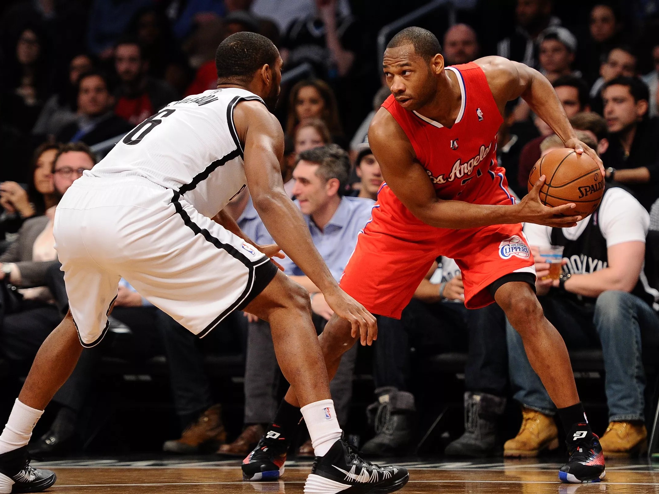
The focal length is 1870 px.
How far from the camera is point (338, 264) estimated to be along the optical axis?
10930 mm

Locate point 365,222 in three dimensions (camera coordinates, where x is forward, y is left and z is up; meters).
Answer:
(10.96, -0.21, 0.14)

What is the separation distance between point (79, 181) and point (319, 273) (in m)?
1.07

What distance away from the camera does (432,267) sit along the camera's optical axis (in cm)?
1054

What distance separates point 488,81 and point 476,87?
15cm

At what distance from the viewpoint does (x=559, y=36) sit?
14.5 m

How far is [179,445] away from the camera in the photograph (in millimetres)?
10244

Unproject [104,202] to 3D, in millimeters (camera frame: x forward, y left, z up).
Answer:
(6225, 749, 147)

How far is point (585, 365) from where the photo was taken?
9.54 meters

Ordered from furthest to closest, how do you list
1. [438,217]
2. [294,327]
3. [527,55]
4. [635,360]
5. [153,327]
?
[527,55]
[153,327]
[635,360]
[438,217]
[294,327]

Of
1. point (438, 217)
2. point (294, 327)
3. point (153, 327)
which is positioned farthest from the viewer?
point (153, 327)

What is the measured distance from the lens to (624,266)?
9.31m

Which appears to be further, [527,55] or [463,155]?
[527,55]

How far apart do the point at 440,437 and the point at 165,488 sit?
360 cm

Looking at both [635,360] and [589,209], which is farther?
[635,360]

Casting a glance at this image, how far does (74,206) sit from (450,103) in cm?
175

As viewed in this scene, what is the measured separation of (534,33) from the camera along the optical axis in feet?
52.0

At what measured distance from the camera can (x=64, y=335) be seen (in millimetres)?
6778

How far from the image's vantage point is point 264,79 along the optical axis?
696 centimetres

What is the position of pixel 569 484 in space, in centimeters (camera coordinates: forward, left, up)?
(701, -90, -89)

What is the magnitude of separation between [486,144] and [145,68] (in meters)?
10.4

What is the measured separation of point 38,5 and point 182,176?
52.7 ft
